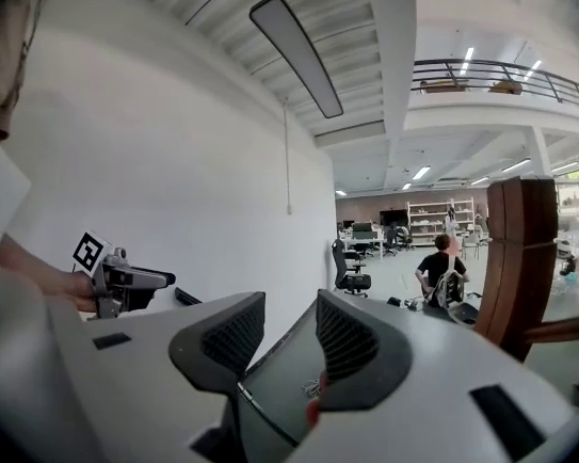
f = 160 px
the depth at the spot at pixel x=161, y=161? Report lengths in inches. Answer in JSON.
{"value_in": 23.9}
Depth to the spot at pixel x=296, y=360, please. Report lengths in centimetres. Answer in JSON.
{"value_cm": 122.5}
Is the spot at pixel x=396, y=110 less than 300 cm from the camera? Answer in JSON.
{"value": true}
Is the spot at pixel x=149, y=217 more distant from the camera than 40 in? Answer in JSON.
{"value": false}
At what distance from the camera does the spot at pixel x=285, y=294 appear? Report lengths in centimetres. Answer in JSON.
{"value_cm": 155.2}
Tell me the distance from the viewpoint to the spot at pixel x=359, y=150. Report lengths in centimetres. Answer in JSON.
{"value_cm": 292.9}
